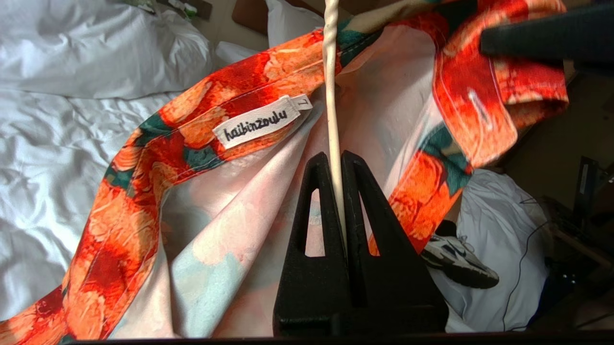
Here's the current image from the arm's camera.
Operator: If I drew a straight line from pixel [21, 27] to the sewn label at [259, 121], how long would it be (inches)?
Robot: Roughly 27.6 inches in a straight line.
Operator: Determine whether the sewn label at [259, 121] or pixel [553, 320] is closer to the camera.
Robot: I'd say the sewn label at [259, 121].
Operator: Measure pixel [500, 227] to pixel [484, 267], straight line. Use inches.
Robot: Roughly 9.6 inches in a straight line.
Operator: Please compare pixel [593, 301] and pixel [22, 103] and say which is nearer to the camera.
Robot: Pixel [22, 103] is the nearer one.
Operator: From this vantage point, how far off is pixel [21, 27] (inches)?
Robot: 22.9 inches.
